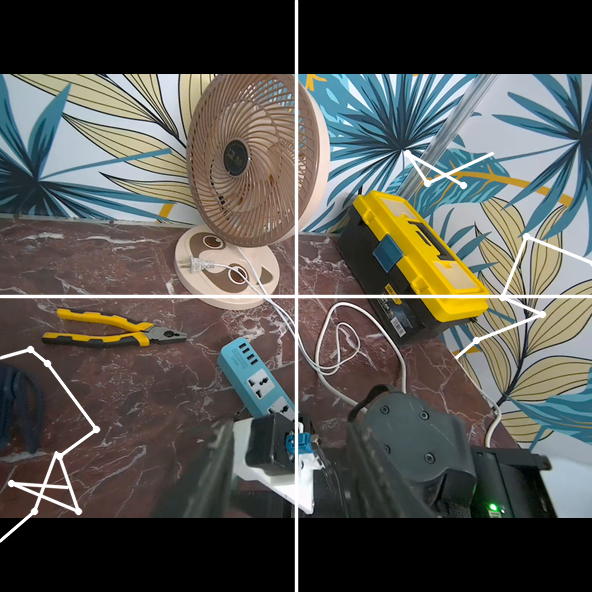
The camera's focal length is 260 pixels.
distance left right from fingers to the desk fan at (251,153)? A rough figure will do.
5 centimeters left
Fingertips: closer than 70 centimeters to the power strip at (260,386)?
yes
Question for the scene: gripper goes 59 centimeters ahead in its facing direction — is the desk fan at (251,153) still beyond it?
no
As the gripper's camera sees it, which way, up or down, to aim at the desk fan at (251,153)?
up
